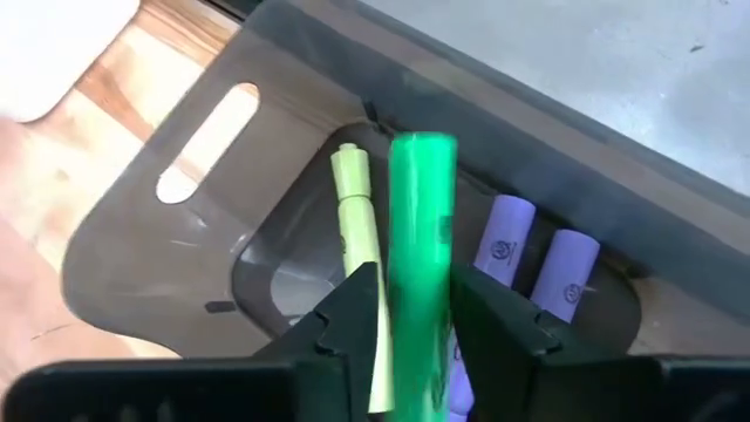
**Question:** What forward distance along the tool axis separates the fingertips from the dark bin at pixel <176, 253>?
**Answer:** roughly 92 mm

**Question:** Sideways distance, fingertips to the dark bin at pixel <176, 253>?
**Answer:** left 125 mm

**Question:** Measure the gap from the fingertips to the green marker at pixel <418, 281>.
**Answer:** roughly 14 mm

